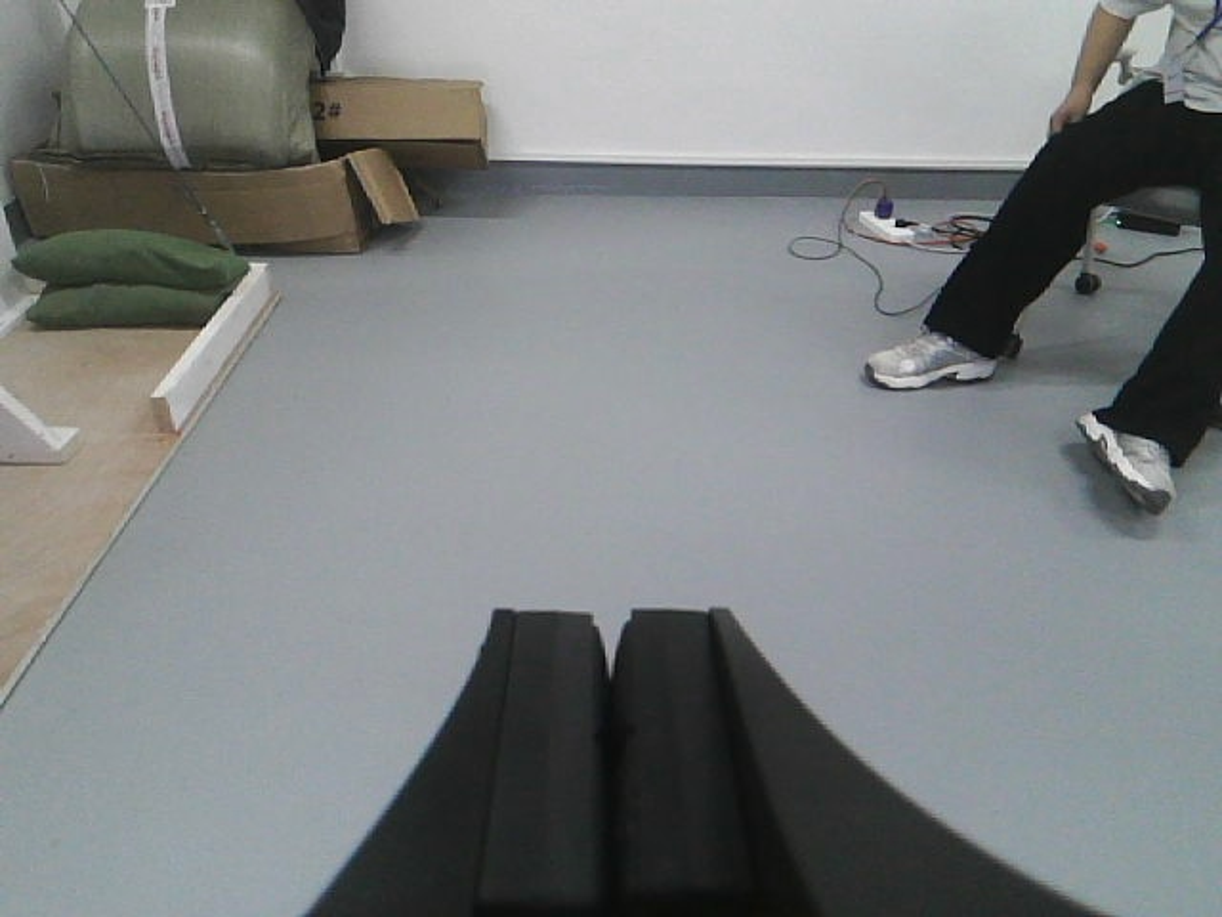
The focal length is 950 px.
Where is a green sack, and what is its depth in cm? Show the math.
Position in the image: (90, 256)
Edge pixels: (129, 283), (130, 230)
Apparent size = √((130 − 129)² + (283 − 230)²) = 53 px
True size ≈ 12.2 cm
Distance from the camera = focal length × true size ÷ apparent size = 950 × 12.2 ÷ 53 = 218.7 cm
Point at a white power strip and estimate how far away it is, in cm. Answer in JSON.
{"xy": [881, 228], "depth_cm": 286.3}
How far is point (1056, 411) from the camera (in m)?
2.014
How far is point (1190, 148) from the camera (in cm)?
176.4
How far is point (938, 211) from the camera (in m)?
3.079
